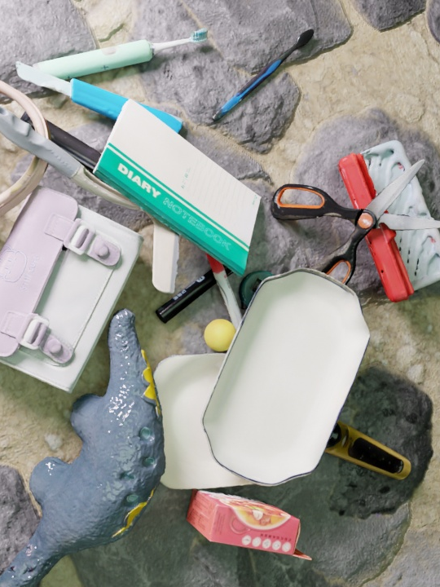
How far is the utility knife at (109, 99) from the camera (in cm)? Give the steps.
Edge pixels: (16, 69), (179, 130)
Real size across the view ≈ 21.0 cm
Size in the image = √((179 - 16)² + (130 - 69)²) = 174 px
Focal length ≈ 750 px
Depth = focal length × real size / size in the image = 750 × 21.0 / 174 = 90.5 cm
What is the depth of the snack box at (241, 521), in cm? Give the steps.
Edge pixels: (187, 512), (300, 533)
Real size across the view ≈ 13.6 cm
Size in the image = √((300 - 187)² + (533 - 512)²) = 115 px
Depth = focal length × real size / size in the image = 750 × 13.6 / 115 = 88.7 cm
